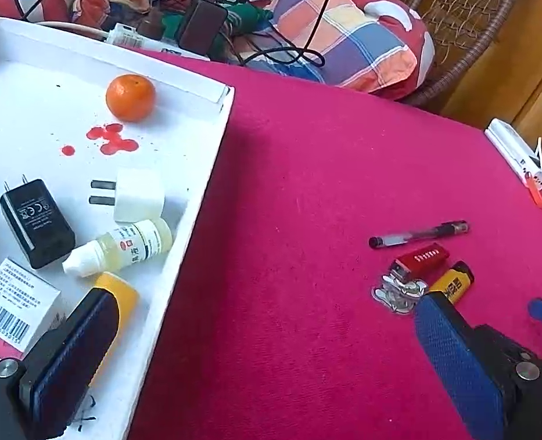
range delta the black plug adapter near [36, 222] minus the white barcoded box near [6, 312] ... 43 millimeters
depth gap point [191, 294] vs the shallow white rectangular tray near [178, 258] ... 34 millimeters
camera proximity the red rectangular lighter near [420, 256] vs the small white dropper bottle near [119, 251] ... The small white dropper bottle
